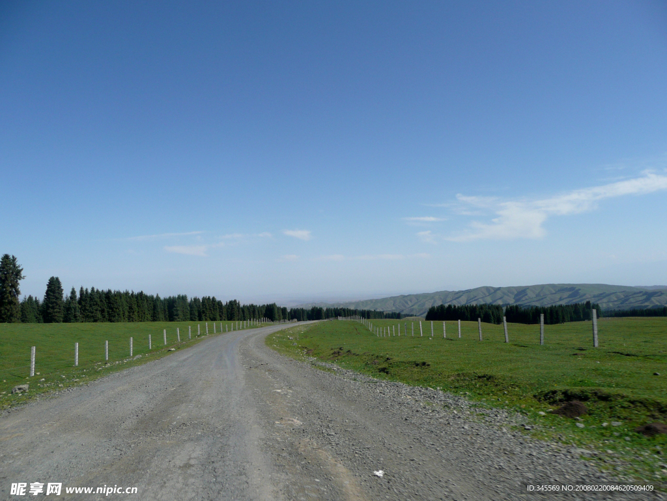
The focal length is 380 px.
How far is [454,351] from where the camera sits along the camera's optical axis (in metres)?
23.5

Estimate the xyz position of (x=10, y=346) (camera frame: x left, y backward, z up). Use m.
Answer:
(32.08, -37.56, -9.53)

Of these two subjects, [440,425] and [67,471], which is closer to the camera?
[67,471]

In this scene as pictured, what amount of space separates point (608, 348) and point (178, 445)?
21233 mm

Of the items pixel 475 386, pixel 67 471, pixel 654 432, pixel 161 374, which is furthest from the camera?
pixel 161 374

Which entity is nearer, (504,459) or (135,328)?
(504,459)

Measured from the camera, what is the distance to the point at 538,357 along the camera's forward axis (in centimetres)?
1800

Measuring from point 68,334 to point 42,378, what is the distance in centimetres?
3886

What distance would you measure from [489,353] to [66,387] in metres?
20.9

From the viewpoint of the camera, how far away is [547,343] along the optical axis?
25.6 metres

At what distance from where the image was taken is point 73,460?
6676 millimetres

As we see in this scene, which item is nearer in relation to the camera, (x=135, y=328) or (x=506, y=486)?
(x=506, y=486)

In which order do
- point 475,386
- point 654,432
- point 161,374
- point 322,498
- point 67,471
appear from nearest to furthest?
point 322,498, point 67,471, point 654,432, point 475,386, point 161,374

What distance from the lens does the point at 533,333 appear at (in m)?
46.7

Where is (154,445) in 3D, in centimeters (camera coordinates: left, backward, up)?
(352, -742, -382)

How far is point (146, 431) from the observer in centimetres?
846

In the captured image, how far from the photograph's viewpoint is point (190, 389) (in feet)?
45.8

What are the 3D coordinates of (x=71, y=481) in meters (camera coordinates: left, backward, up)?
(3.99, -5.77, -3.51)

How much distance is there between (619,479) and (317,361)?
20.1 m

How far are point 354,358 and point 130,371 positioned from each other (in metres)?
13.1

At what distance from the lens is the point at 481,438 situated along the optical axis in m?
7.76

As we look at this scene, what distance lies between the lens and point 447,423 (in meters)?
9.02

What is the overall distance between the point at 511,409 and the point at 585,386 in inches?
107
